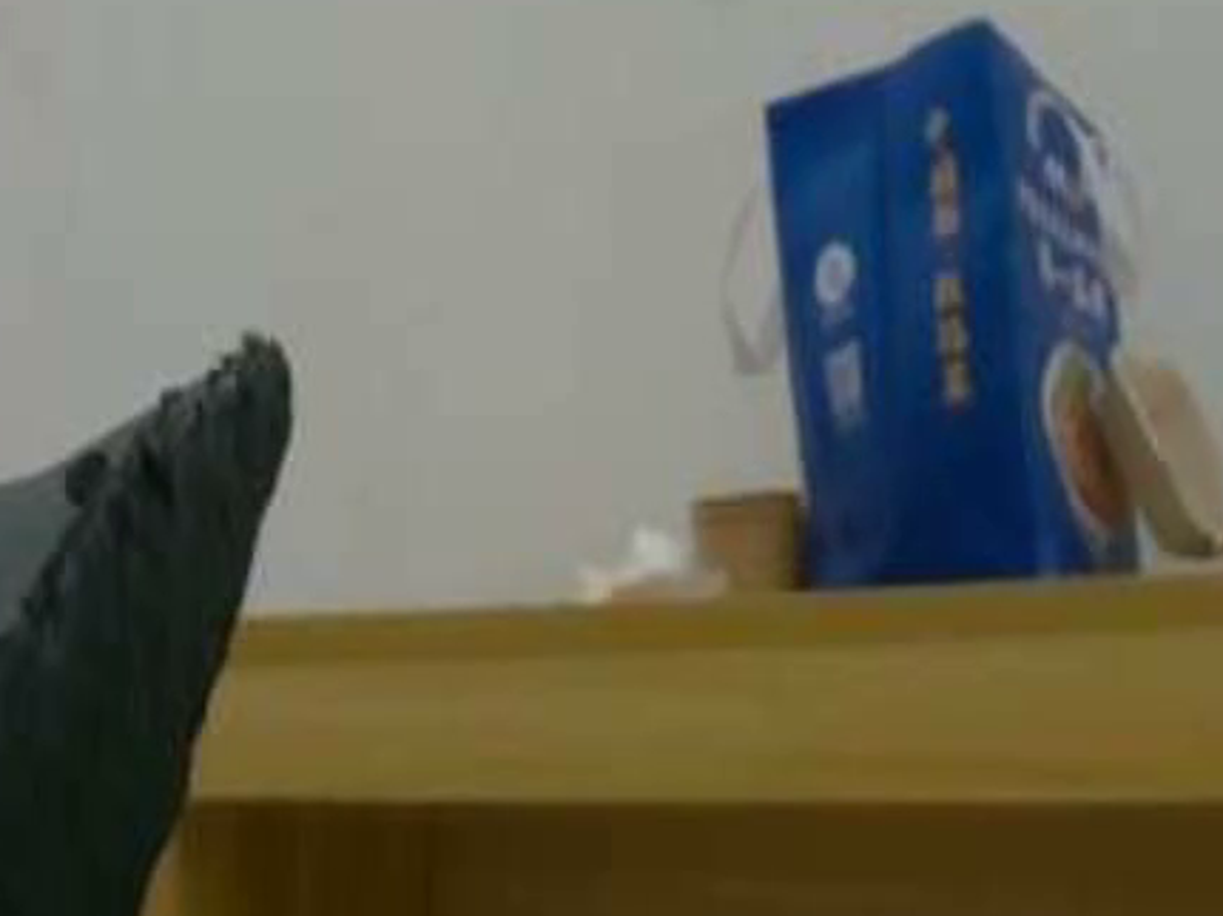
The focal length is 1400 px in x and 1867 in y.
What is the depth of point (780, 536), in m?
1.089
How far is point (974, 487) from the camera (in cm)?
94.3
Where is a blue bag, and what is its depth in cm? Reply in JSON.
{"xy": [942, 254], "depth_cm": 98.3}
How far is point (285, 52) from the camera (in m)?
1.726
